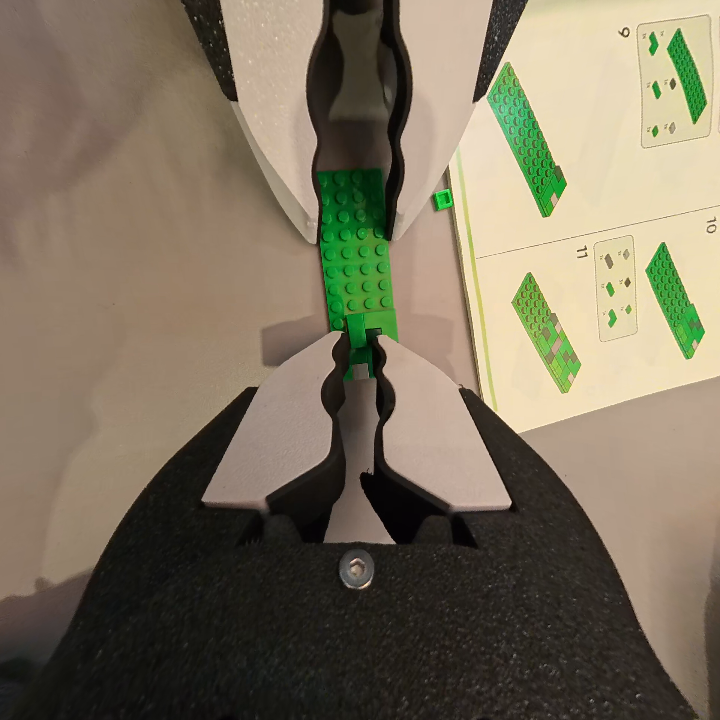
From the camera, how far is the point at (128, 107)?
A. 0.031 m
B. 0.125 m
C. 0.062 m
B
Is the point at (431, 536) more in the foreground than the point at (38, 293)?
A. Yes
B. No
A
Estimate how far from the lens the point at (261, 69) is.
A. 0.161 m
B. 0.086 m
B
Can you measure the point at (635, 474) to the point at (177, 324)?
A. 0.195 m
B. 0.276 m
B
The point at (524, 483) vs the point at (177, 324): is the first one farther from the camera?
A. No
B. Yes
A
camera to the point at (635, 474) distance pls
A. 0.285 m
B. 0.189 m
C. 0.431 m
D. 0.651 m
B
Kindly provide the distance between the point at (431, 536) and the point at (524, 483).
0.026 m.
